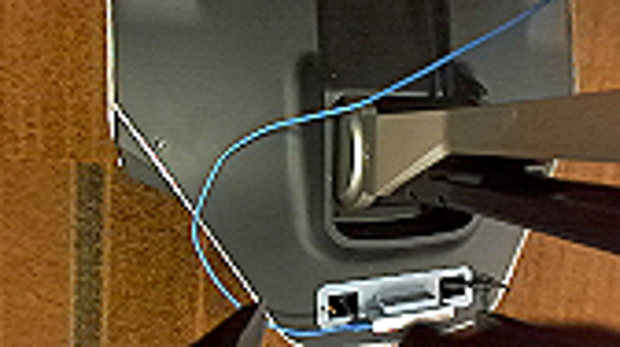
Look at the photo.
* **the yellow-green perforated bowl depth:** Not visible
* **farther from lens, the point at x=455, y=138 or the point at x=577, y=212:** The point at x=455, y=138
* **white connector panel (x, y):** x=396, y=300
